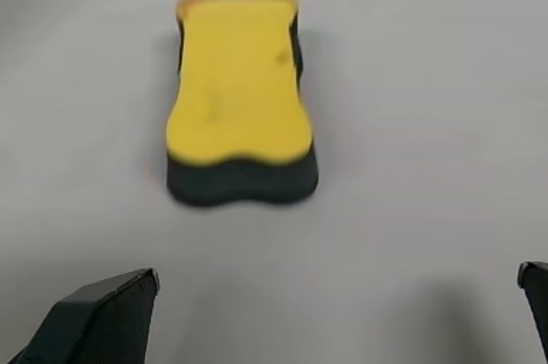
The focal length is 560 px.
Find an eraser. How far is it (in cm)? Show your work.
Pixel: (239, 98)
Endpoints: (174, 102), (302, 98)
Apparent size = √((302 − 174)² + (102 − 98)²) = 128 px
True size ≈ 3.3 cm
Distance = focal length × true size / apparent size = 560 × 3.3 / 128 = 14.4 cm
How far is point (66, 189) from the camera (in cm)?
14.7
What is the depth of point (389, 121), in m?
0.162
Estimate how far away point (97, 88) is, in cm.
16.8
